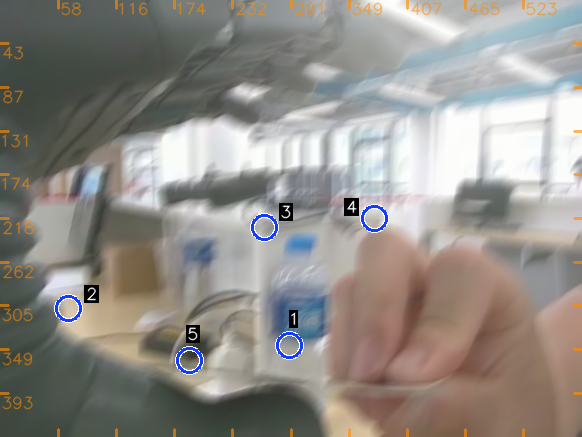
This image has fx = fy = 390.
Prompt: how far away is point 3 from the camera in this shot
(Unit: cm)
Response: About 46.6 cm

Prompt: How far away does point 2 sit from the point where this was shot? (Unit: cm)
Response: About 91.7 cm

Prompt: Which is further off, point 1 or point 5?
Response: Point 5

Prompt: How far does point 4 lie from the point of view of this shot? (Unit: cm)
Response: About 56.0 cm

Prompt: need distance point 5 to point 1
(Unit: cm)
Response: About 28.5 cm

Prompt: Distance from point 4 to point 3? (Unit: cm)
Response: About 17.9 cm

